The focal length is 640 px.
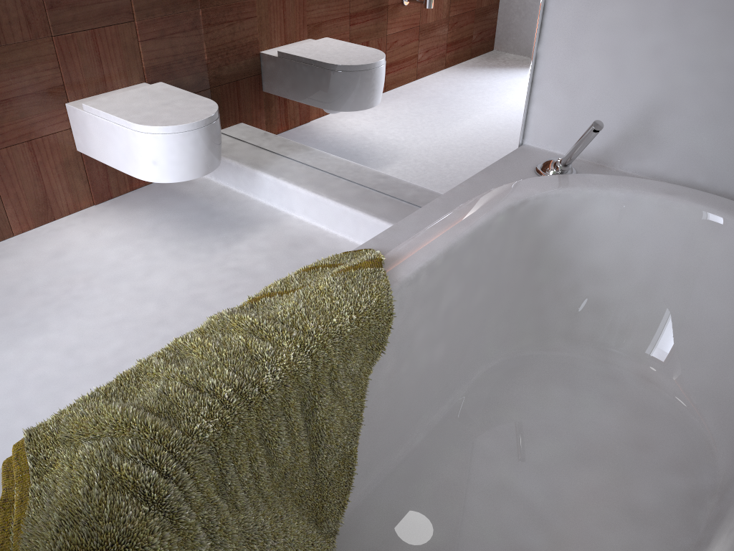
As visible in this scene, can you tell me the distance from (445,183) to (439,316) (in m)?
0.83

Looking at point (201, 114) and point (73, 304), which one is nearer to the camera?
point (73, 304)

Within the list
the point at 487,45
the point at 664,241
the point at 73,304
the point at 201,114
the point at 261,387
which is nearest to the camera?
the point at 261,387

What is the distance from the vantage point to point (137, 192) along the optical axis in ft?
8.47

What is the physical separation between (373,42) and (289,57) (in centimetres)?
41

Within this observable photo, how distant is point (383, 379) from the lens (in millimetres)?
1279

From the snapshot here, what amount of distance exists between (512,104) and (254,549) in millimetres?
1408

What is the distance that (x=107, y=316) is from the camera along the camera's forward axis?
6.24ft

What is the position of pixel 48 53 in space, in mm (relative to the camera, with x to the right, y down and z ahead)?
(-1073, -747, 2140)

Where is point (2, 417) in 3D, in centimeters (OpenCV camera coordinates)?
(-90, 35, 156)

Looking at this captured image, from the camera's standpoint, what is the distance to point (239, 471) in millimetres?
924

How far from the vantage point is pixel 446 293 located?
138cm

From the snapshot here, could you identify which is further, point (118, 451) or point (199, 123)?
point (199, 123)

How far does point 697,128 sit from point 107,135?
179 centimetres

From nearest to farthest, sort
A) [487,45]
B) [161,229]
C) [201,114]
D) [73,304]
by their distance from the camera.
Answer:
[487,45] < [73,304] < [201,114] < [161,229]

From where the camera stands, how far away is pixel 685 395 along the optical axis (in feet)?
5.03

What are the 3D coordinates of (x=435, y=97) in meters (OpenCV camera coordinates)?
(0.22, -0.56, 2.00)

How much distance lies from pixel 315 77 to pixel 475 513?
1.61 meters

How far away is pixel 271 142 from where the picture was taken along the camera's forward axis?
8.51 feet

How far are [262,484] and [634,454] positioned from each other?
87cm

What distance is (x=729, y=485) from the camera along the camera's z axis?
1.30 meters

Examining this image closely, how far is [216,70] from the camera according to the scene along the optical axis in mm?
2621

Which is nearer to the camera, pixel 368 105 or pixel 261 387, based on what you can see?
pixel 261 387
